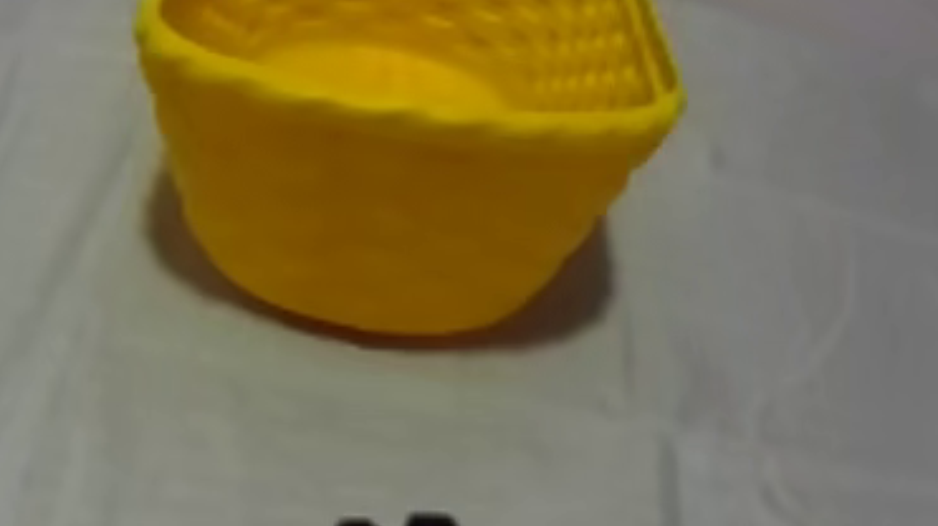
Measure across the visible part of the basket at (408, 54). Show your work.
Actual span ≈ 15.9 cm
Edges: (158, 112), (678, 112)
Apparent span = 678 - 158 = 520 px
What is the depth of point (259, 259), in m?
0.317
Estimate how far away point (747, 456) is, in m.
0.333
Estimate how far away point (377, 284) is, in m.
0.316
